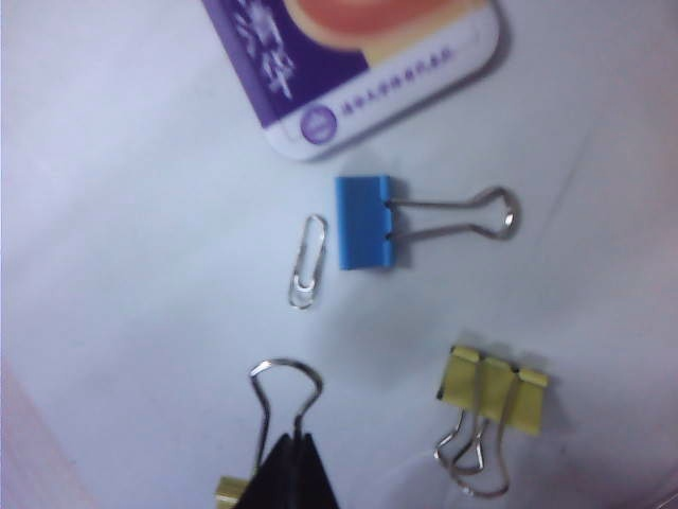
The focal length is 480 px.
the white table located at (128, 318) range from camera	15.8 centimetres
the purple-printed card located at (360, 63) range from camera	13.2 centimetres
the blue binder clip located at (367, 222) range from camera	13.2 centimetres
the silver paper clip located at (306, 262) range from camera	14.4 centimetres
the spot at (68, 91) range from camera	15.4 centimetres
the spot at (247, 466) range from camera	15.4 centimetres
